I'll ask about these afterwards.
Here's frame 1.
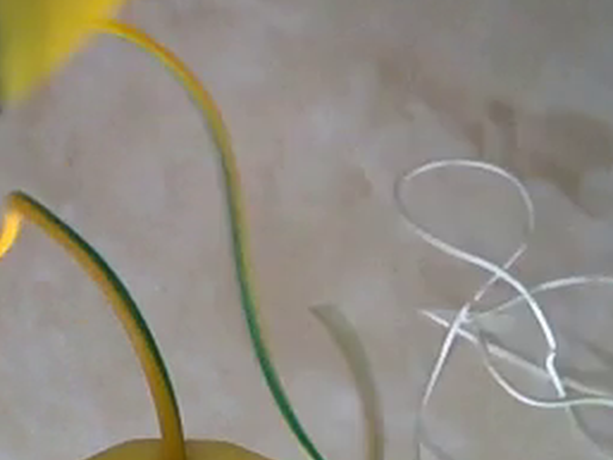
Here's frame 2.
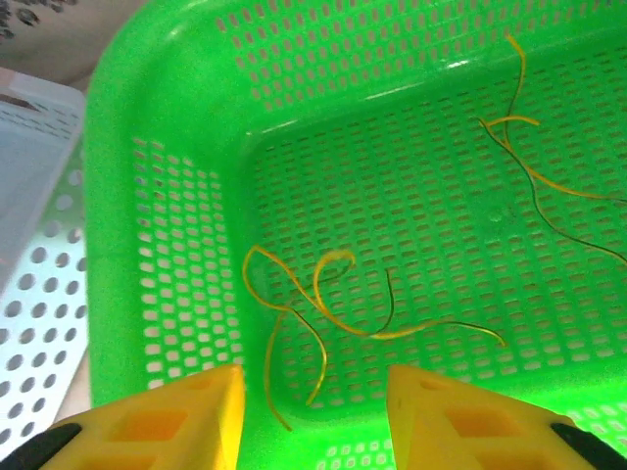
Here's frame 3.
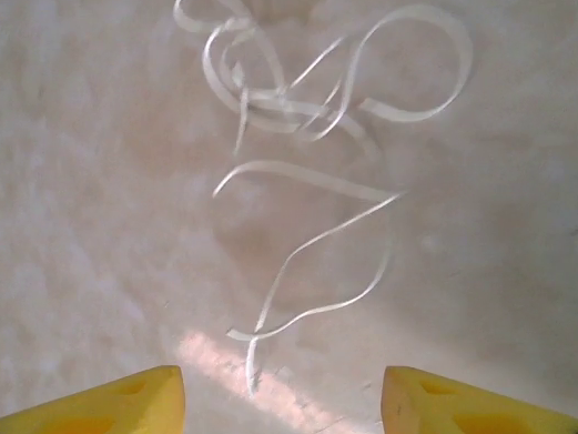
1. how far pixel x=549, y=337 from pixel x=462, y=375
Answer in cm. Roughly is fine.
The 3D distance between pixel x=549, y=337 and pixel x=462, y=375 comes to 3 centimeters.
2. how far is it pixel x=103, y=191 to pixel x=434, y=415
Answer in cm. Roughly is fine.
The estimated distance from pixel x=434, y=415 to pixel x=103, y=191 is 20 centimeters.
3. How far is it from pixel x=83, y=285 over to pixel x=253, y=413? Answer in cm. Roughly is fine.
Pixel x=253, y=413 lies at a distance from pixel x=83, y=285 of about 11 centimeters.
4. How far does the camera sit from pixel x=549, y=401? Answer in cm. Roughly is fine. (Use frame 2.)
The z-distance from the camera to pixel x=549, y=401 is 19 centimeters.
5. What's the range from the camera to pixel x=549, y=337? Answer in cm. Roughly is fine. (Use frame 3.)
From where the picture was taken, pixel x=549, y=337 is about 15 centimeters away.
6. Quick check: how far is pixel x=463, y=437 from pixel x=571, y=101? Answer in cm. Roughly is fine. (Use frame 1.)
The direct distance between pixel x=463, y=437 and pixel x=571, y=101 works out to 10 centimeters.
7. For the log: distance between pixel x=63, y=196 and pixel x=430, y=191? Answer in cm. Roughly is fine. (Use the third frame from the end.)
The actual distance between pixel x=63, y=196 and pixel x=430, y=191 is close to 12 centimeters.
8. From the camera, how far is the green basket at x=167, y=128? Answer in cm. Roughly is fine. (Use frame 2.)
As far as I can tell, the green basket at x=167, y=128 is 20 centimeters from the camera.
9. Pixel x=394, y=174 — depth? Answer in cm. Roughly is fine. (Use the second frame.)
Pixel x=394, y=174 lies at roughly 24 centimeters from the camera.
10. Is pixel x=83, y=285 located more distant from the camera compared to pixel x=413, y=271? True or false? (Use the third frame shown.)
true
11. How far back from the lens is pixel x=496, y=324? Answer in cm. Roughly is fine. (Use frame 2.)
The scene depth at pixel x=496, y=324 is 20 centimeters.
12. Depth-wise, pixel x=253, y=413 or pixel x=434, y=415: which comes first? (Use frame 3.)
Pixel x=253, y=413 and pixel x=434, y=415 differ in depth, and the closer of them is pixel x=434, y=415.
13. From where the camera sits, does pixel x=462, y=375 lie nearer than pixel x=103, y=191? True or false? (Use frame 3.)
true
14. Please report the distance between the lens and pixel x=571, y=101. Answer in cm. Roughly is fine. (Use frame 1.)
From where the picture was taken, pixel x=571, y=101 is about 29 centimeters away.
